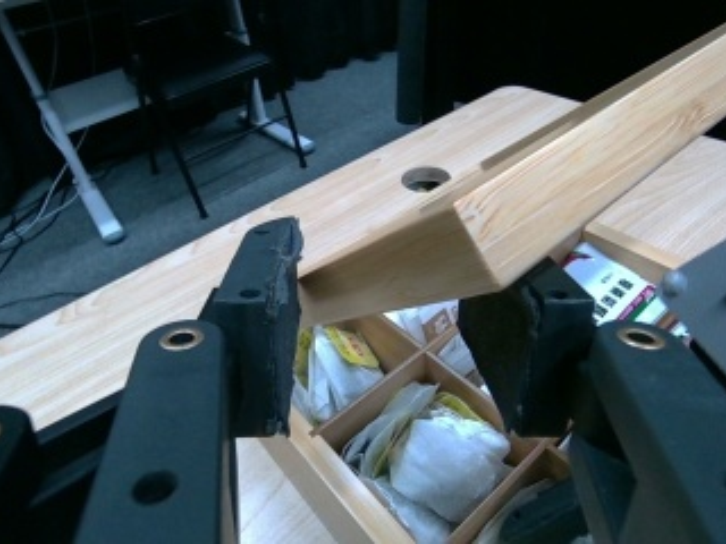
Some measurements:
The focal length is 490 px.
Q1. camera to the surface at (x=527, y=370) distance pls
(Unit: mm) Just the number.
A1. 83

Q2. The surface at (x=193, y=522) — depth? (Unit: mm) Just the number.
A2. 46

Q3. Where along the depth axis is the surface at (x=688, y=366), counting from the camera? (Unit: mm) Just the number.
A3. 70

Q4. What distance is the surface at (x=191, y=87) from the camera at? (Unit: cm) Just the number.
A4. 147

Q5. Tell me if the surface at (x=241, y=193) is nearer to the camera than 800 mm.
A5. No.

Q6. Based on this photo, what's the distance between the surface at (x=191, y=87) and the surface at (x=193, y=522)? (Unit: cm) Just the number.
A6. 162

